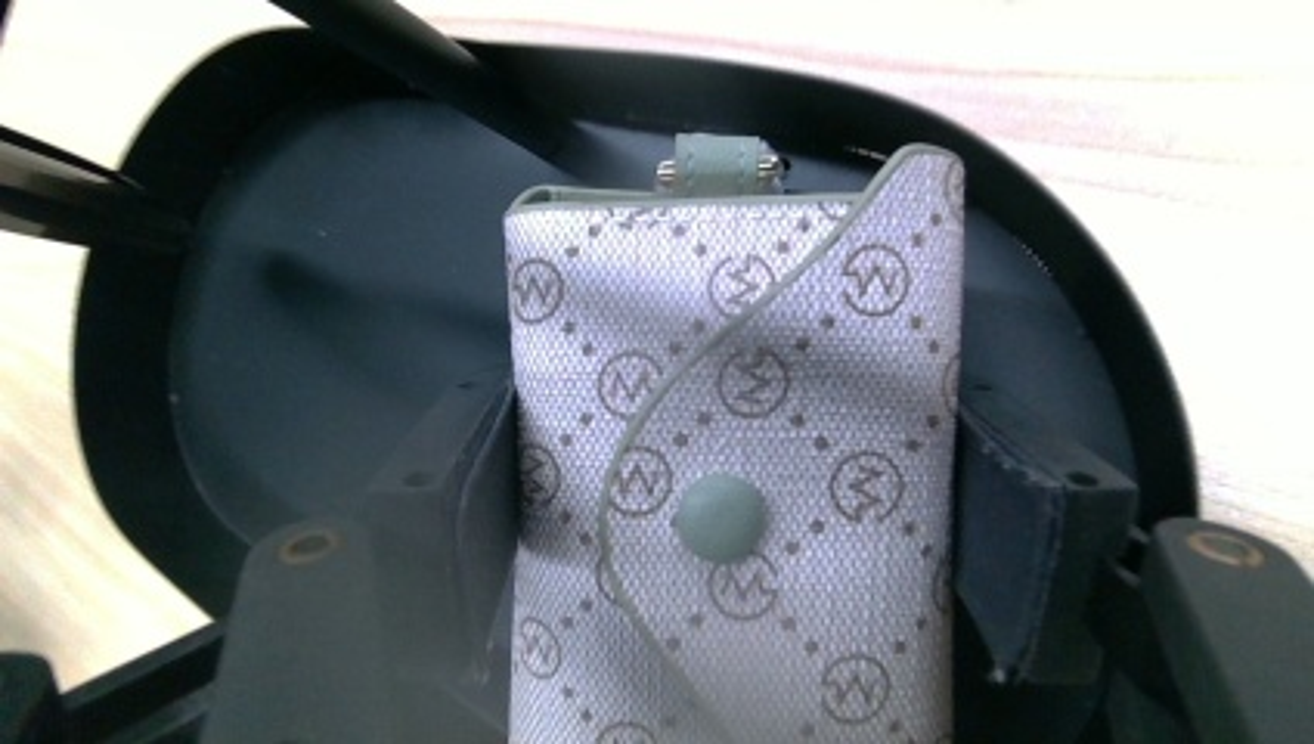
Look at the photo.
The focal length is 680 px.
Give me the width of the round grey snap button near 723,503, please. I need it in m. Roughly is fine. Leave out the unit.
0.01

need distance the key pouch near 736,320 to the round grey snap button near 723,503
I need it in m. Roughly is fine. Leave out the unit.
0.02

